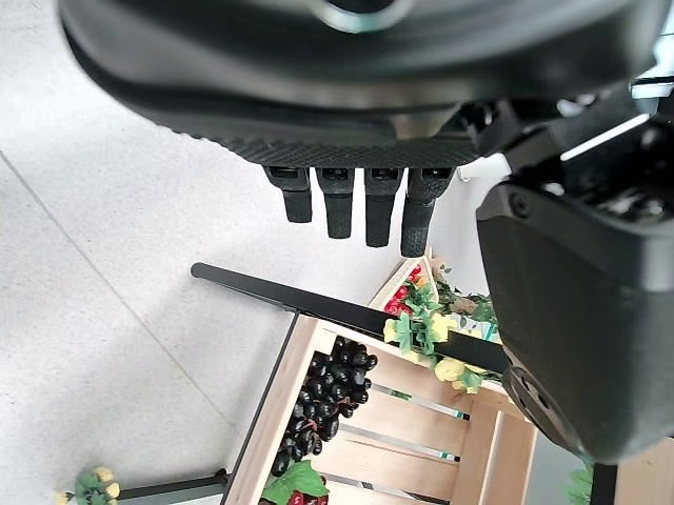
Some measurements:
[request] In this photo, does pixel column 593, row 477 lie less than 100 millimeters from the point the shot was taken from? Answer yes or no.
[reply] no
[request] In this photo, does pixel column 191, row 46 lie less than 20 millimeters from the point the shot was taken from? Answer yes or no.
[reply] no
[request] In this photo, does pixel column 141, row 215 lie less than 800 millimeters from the point the shot was taken from? Answer yes or no.
[reply] yes
[request] In this photo, does pixel column 377, row 449 lie less than 220 millimeters from the point the shot was taken from? Answer yes or no.
[reply] no
[request] In this photo, does pixel column 363, row 462 lie less than 200 millimeters from the point the shot was taken from? Answer yes or no.
[reply] no
[request] In this photo, does pixel column 321, row 256 lie less than 400 millimeters from the point the shot was taken from? Answer yes or no.
[reply] no
